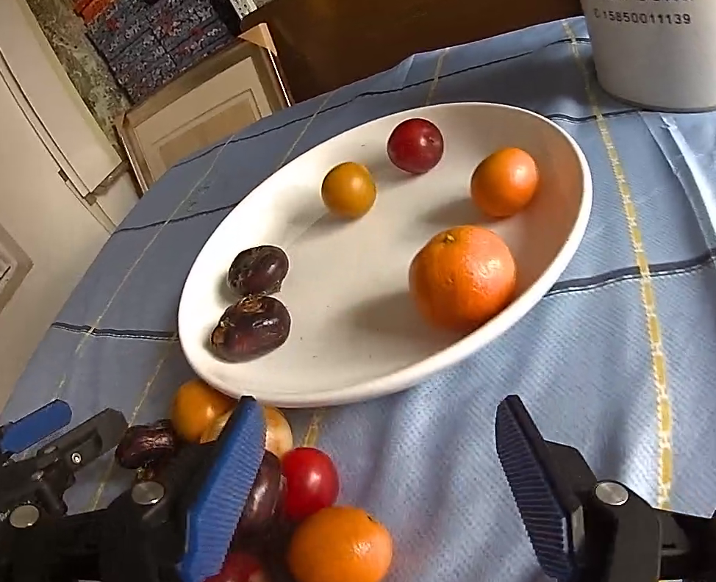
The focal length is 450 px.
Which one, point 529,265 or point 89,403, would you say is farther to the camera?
point 89,403

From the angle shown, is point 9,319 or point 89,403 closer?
point 89,403

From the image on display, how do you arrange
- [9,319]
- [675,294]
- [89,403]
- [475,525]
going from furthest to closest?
[9,319] → [89,403] → [675,294] → [475,525]

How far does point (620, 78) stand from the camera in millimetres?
276

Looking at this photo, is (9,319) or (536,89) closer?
(536,89)

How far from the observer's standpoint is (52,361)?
41.0 centimetres

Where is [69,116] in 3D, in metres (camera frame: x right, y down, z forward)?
(-0.965, -0.572, 1.197)

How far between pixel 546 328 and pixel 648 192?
0.368 ft

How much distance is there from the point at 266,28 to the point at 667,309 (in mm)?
1178

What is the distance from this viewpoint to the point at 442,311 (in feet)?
0.603

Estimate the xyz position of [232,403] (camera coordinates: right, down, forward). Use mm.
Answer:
(-63, 56, 216)

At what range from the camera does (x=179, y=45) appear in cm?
121.5

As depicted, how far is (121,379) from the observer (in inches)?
12.72

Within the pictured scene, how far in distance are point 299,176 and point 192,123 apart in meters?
1.064

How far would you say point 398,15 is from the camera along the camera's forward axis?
3.131 feet

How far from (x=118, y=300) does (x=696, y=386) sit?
48.0 cm

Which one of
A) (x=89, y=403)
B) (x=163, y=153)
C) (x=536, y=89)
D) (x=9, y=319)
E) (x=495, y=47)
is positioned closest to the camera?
(x=89, y=403)

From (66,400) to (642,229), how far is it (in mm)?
461

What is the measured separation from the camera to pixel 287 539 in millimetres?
163

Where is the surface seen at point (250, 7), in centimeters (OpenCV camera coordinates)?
(-30.9, -78.2, 105.3)

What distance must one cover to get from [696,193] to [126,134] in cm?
155.1

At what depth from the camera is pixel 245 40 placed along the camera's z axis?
104.7 cm

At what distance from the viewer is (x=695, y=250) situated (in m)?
0.176
